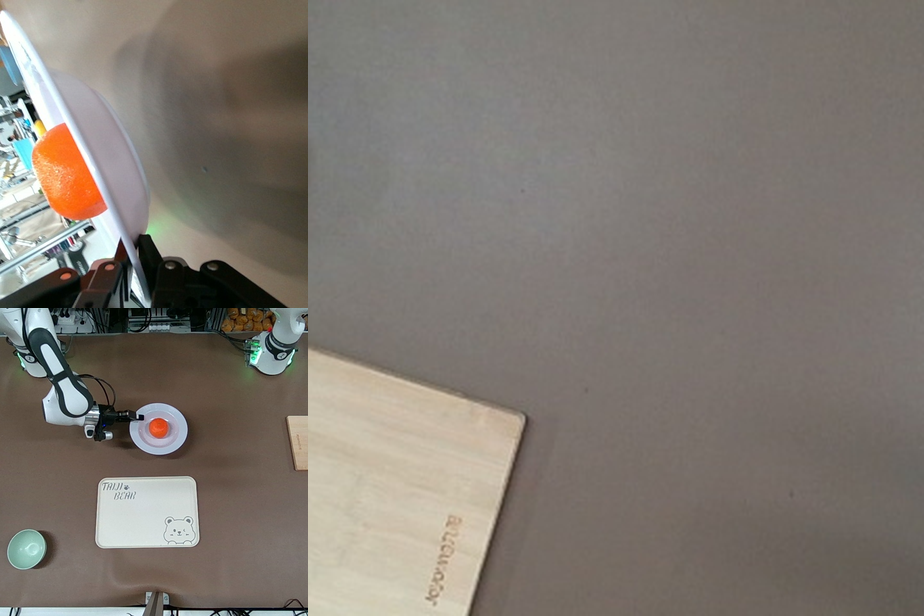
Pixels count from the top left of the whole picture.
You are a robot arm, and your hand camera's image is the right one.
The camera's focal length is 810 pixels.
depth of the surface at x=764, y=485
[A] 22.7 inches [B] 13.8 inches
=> A
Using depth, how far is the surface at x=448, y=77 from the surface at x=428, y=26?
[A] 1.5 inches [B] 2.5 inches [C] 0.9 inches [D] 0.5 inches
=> A
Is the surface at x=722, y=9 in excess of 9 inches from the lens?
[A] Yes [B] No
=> A
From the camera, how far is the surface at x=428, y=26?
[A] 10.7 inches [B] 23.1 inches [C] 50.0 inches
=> B
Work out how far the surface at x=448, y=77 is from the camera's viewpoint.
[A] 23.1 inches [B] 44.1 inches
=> A
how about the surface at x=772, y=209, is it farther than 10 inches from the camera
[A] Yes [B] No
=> A
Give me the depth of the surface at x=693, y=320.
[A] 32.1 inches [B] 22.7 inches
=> B
